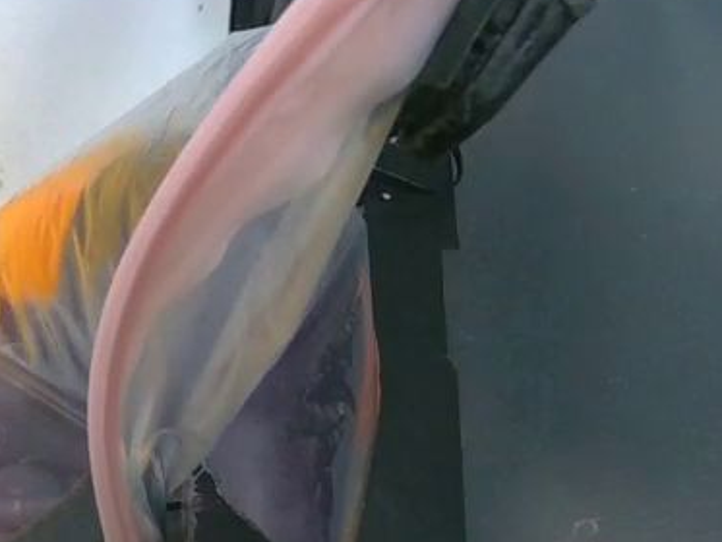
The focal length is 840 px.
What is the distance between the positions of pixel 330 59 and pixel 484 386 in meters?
0.404

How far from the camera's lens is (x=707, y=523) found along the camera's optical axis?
0.482 m

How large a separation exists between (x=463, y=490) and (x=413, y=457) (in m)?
0.031

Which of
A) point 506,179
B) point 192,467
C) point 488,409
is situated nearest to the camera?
point 192,467

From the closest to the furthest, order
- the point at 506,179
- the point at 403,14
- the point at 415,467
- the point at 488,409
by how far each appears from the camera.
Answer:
1. the point at 403,14
2. the point at 415,467
3. the point at 488,409
4. the point at 506,179

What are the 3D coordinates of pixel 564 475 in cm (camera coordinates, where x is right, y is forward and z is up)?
(10.5, 46.2, -10.9)

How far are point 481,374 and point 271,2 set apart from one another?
0.255 metres

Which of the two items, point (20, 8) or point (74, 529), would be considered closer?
point (74, 529)

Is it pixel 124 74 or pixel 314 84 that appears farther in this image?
pixel 124 74

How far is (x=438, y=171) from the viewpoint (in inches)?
20.15

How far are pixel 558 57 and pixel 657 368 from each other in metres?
0.216

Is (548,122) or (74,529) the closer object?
(74,529)

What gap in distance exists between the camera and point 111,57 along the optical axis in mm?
477

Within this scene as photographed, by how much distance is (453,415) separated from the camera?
452 mm

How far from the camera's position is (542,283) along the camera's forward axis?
20.12 inches

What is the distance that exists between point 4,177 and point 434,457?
10.53 inches

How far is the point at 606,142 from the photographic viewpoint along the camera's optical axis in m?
0.577

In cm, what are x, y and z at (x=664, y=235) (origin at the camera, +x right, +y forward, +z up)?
(18.1, 56.0, 2.0)

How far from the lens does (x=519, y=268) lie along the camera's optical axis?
0.510 metres

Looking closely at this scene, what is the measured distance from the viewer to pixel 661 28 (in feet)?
2.106

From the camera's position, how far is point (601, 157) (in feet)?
1.867

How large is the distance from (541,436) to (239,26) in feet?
0.966

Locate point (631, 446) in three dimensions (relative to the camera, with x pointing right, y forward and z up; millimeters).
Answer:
(145, 485, -97)
